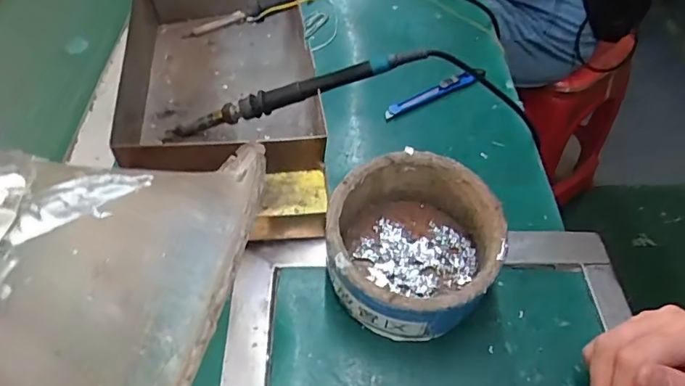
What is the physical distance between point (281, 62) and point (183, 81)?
0.339 ft

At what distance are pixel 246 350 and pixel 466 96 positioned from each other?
1.114ft

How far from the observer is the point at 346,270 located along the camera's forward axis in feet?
1.066

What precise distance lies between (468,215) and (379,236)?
2.81 inches

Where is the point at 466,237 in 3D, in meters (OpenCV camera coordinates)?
(0.099, 0.036, 0.400)

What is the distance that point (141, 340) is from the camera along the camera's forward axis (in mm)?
182

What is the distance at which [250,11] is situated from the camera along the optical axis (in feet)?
1.633

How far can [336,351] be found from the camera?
0.358 m

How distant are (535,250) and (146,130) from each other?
365 millimetres

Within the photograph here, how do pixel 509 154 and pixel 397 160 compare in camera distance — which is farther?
pixel 509 154

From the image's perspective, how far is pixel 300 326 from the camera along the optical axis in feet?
1.208

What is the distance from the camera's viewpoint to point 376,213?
0.423 metres

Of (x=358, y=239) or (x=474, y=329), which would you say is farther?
(x=358, y=239)

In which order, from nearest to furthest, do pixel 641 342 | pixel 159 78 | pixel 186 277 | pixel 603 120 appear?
pixel 186 277, pixel 641 342, pixel 159 78, pixel 603 120

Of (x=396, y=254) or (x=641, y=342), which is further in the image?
(x=396, y=254)

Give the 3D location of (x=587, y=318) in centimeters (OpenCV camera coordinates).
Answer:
(18.2, 9.3, 37.4)

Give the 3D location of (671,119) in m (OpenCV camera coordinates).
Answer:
(1.011, -0.226, 1.545)

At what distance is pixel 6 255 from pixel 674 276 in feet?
5.098

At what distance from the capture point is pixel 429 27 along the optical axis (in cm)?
57.0

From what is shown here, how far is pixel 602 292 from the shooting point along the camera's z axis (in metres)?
0.386

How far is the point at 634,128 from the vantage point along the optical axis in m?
1.461

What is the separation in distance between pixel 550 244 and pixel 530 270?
3.1 centimetres

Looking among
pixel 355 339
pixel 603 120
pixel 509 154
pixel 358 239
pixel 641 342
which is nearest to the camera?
pixel 641 342
